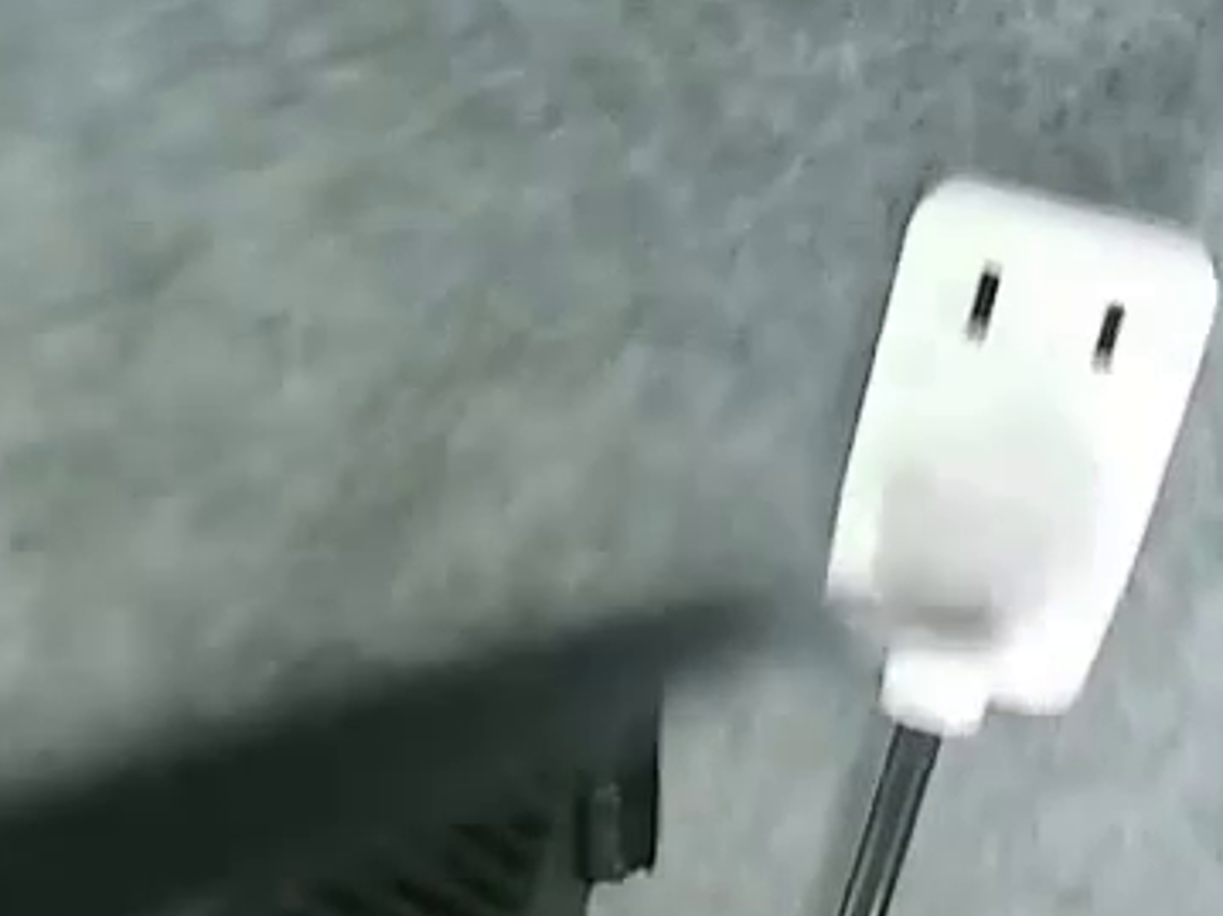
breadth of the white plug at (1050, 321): 1.2 in
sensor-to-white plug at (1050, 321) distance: 5.7 in
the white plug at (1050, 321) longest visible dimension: 2.1 in
